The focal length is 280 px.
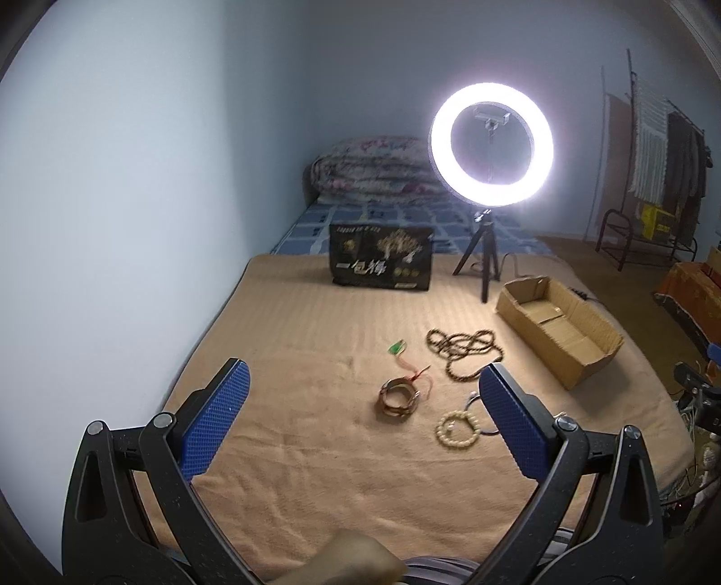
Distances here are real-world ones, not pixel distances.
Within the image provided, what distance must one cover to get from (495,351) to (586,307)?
0.808 feet

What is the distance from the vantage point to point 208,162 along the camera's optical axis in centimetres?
50.1

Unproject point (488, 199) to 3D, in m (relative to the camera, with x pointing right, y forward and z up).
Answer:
(0.271, 0.530, 0.181)

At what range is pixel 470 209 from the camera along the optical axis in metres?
1.256

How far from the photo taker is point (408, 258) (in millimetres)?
611

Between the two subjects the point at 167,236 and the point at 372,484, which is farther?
the point at 167,236

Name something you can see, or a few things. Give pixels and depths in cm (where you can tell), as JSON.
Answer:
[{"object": "black upright pouch", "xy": [381, 261], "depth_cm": 62.5}, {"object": "thin dark round bangle", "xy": [478, 412]}]

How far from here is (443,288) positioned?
637 mm

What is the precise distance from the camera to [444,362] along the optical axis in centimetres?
44.0

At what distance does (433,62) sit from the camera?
1.237 metres

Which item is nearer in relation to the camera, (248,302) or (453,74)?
(248,302)

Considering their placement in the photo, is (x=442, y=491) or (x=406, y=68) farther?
(x=406, y=68)

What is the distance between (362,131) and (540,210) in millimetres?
1421

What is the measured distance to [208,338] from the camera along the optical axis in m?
0.489

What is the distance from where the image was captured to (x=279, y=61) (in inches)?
29.88

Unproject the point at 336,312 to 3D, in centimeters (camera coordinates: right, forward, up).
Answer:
(-5.0, 56.8, -5.9)

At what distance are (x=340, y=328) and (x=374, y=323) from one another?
0.066 metres

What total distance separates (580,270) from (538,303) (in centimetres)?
128.9
